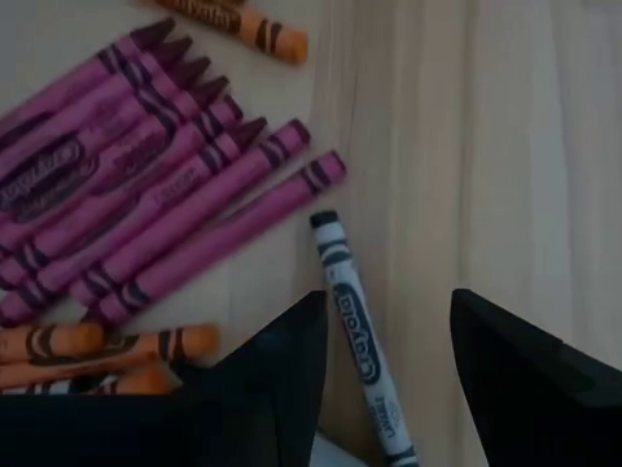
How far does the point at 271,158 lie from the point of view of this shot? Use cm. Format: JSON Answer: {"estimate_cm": 12.6}
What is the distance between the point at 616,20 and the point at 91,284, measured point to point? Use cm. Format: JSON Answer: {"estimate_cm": 19.0}
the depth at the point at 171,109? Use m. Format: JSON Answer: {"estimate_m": 0.129}
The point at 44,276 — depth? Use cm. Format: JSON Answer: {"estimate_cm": 12.2}
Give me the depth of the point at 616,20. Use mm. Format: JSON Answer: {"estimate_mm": 138}
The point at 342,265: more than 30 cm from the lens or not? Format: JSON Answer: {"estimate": false}
